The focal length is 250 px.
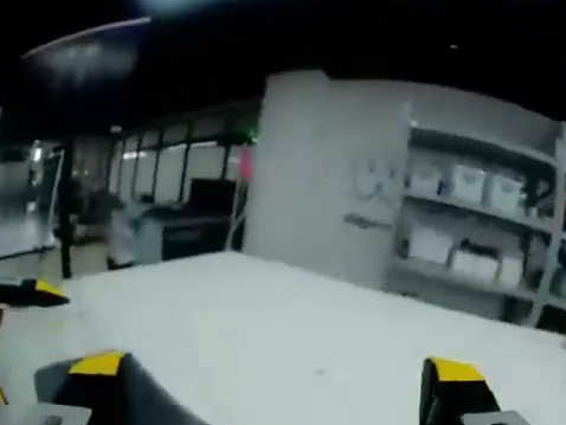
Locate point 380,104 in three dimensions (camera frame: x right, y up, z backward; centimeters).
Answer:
(111.3, 126.1, -255.1)

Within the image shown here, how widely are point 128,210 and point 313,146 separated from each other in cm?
212.7

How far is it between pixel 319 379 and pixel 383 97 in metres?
2.930

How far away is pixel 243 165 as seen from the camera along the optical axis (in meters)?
2.930

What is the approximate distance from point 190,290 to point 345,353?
1.530 ft

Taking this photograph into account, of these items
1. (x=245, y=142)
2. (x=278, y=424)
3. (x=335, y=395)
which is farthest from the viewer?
(x=245, y=142)

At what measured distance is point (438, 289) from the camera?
7.152 feet

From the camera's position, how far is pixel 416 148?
2.316 m

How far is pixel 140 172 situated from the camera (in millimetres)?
4928

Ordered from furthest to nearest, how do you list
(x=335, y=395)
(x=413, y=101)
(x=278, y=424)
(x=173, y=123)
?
(x=173, y=123)
(x=413, y=101)
(x=335, y=395)
(x=278, y=424)

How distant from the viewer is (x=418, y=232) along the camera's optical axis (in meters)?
2.014

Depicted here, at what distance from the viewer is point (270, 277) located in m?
0.905

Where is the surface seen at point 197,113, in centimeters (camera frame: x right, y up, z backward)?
(-151.8, 185.2, -414.5)

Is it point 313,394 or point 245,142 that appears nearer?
point 313,394

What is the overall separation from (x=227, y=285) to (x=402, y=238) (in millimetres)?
2157

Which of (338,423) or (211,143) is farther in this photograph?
(211,143)

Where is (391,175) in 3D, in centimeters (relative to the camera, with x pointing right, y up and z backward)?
(115.4, 41.7, -250.5)

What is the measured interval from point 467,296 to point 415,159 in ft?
5.071

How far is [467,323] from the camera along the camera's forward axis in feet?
2.039

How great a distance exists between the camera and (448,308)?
6.929 feet

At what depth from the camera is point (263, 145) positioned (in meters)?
3.020

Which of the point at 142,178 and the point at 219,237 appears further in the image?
the point at 142,178

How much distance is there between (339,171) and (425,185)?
1048 millimetres
